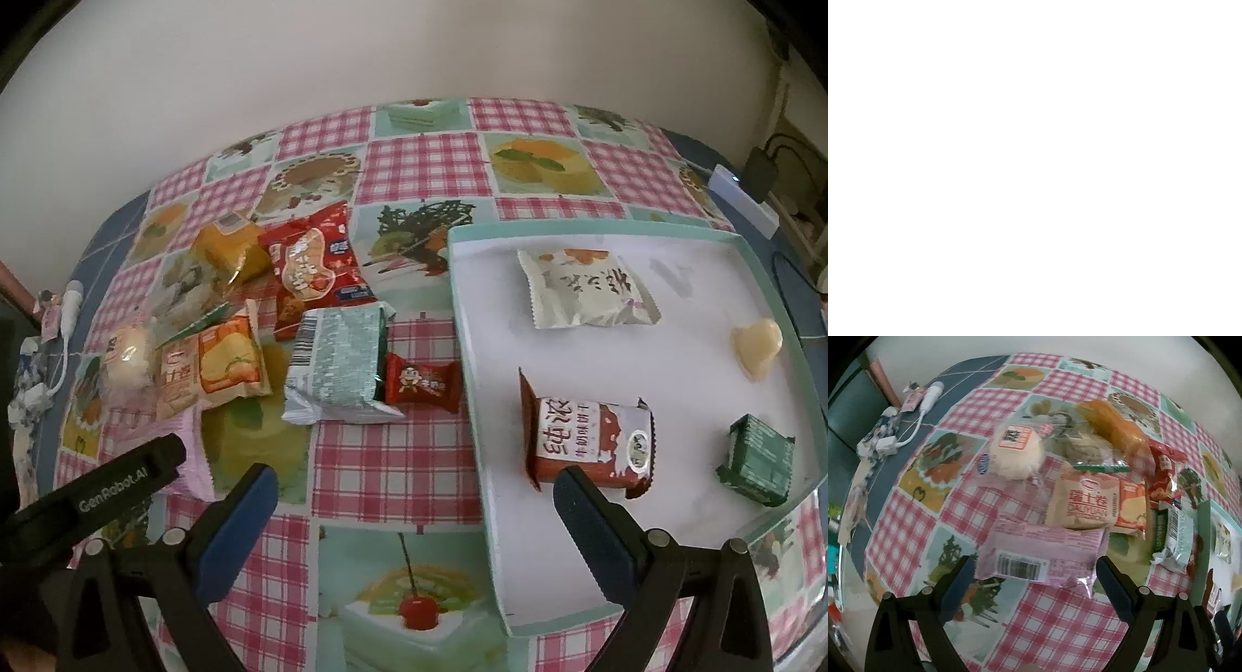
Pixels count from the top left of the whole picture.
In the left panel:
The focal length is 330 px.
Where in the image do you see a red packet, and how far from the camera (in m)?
(313, 264), 0.205 m

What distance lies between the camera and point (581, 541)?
7.6 cm

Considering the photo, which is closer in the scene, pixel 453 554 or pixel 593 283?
pixel 453 554

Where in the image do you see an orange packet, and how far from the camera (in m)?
(230, 361), 0.180 m

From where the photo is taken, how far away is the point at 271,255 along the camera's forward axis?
20.2 cm

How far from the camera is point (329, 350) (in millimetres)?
175

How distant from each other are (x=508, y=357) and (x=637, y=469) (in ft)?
0.314

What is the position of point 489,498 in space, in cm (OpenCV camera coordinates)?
(3.8, 8.0, 14.8)

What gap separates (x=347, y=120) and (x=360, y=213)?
0.188m

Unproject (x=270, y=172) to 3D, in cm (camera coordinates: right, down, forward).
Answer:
(-17.1, -20.1, 33.9)

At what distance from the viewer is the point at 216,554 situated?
0.189 feet

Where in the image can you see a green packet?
(756, 466)

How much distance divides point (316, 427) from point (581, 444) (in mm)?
144

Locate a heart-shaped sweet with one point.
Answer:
[756,345]

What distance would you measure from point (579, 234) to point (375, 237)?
6.08 inches

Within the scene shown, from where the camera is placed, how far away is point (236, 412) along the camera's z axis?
0.194m

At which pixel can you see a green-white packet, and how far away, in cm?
(342, 366), 17.0 cm

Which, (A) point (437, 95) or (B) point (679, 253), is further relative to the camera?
(A) point (437, 95)

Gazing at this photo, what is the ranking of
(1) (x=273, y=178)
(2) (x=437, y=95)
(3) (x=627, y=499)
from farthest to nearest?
1. (2) (x=437, y=95)
2. (1) (x=273, y=178)
3. (3) (x=627, y=499)

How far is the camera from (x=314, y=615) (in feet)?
0.410

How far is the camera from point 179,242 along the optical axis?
31.3 cm

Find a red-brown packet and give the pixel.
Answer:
(591, 437)

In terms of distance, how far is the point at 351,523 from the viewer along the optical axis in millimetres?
153
